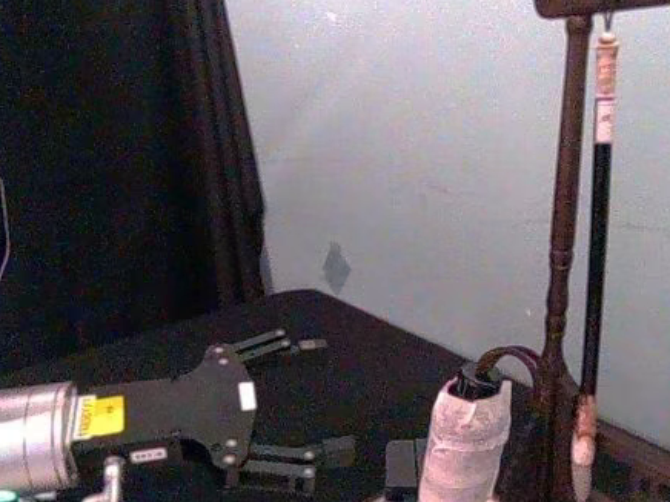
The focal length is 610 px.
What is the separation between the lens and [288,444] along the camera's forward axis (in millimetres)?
547

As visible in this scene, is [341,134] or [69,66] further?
[69,66]

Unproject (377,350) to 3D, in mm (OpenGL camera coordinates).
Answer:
(49, -114, -687)

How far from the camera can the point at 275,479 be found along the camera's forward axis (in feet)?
1.053

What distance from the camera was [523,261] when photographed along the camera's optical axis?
0.557m

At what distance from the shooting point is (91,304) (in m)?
0.898

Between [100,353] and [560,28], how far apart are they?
0.634 meters

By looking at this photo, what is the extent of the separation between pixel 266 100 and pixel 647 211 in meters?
0.587

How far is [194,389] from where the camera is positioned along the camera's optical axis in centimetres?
35.8

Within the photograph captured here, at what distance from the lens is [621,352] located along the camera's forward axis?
19.23 inches

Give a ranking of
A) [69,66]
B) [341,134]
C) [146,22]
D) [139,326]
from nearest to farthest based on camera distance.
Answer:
1. [341,134]
2. [69,66]
3. [146,22]
4. [139,326]

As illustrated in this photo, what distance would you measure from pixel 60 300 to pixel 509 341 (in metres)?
0.619

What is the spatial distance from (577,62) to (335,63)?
0.470 metres

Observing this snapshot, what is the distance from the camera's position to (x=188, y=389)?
1.174 ft

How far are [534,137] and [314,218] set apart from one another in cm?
40.2

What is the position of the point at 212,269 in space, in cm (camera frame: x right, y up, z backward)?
(-19.2, -3.0, -97.9)

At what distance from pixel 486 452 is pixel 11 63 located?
858 millimetres

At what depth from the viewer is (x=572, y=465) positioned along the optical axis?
33.1 cm

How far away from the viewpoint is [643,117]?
1.398 feet

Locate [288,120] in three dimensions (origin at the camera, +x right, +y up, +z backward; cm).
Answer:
(-6.4, 18.1, -85.1)

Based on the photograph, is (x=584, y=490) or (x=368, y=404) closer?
(x=584, y=490)

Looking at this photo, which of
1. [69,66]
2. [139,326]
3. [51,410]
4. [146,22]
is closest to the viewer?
[51,410]
